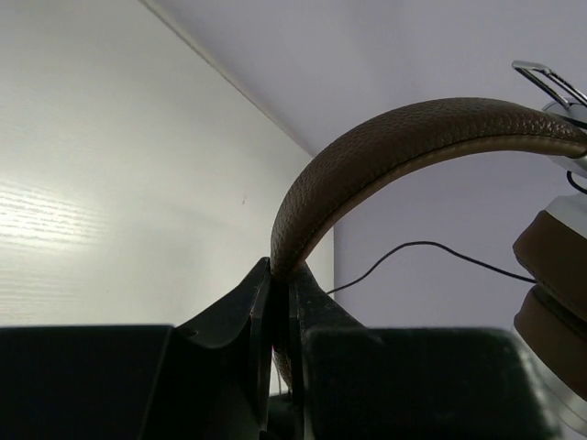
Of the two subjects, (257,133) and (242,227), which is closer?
(242,227)

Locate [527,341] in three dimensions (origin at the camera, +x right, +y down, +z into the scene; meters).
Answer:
(0.111, 0.056, 0.170)

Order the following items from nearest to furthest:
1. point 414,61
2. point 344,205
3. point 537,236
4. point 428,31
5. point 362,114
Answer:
point 344,205
point 537,236
point 428,31
point 414,61
point 362,114

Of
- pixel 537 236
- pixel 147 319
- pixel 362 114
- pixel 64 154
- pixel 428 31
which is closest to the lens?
pixel 537 236

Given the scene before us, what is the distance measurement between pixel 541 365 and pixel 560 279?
4.5 cm

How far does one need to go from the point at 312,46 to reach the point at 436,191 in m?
0.556

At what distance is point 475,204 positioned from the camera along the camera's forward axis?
88.6cm

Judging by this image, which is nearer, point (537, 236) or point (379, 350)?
point (379, 350)

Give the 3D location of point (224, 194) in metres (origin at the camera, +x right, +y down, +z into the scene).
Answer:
(-0.111, -0.047, 0.555)

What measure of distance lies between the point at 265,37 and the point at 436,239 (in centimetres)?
64.3

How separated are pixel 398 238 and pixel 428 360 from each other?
3.141ft

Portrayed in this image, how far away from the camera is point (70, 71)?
1.121 feet

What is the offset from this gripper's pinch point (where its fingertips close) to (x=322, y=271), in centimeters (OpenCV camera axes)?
(7.2, 10.2, 75.9)

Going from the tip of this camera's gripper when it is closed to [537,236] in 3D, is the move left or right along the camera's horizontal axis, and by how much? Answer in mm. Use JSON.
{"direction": "right", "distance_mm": 109}

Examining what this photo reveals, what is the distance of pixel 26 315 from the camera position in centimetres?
29.1

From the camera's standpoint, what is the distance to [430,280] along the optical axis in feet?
2.948

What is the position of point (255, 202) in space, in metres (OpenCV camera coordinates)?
(-0.072, -0.041, 0.637)

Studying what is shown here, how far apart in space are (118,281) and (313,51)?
423mm

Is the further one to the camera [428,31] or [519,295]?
[519,295]

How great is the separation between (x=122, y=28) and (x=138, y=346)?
18.63 inches

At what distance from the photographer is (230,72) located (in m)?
0.592

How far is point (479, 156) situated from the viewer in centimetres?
90.3

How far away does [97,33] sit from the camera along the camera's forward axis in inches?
14.70

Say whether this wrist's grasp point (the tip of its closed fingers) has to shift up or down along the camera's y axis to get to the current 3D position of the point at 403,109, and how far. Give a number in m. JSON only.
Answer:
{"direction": "up", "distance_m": 0.052}

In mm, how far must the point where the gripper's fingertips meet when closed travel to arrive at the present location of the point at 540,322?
123

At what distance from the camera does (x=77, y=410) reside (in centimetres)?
3.0

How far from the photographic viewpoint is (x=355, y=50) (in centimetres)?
54.2
